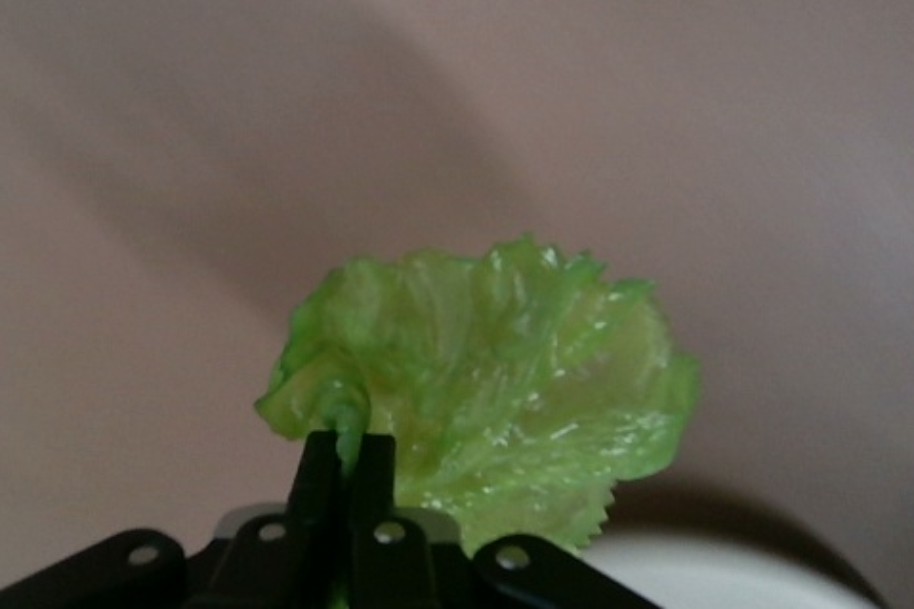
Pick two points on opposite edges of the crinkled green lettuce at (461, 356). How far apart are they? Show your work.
Actual size ≈ 8.9 cm
Opposite edges: (328, 274), (650, 472)
Apparent size = √((650 - 328)² + (472 - 274)²) = 378 px
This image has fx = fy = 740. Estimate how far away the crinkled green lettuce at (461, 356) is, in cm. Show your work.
Distance = focal length · actual size / apparent size = 740 · 8.9 / 378 = 17.4 cm
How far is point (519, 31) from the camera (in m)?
0.254
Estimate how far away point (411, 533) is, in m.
0.119
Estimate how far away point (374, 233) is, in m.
0.286
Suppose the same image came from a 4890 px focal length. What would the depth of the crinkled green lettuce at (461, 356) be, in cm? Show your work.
Distance = focal length · actual size / apparent size = 4890 · 8.9 / 378 = 115.1 cm
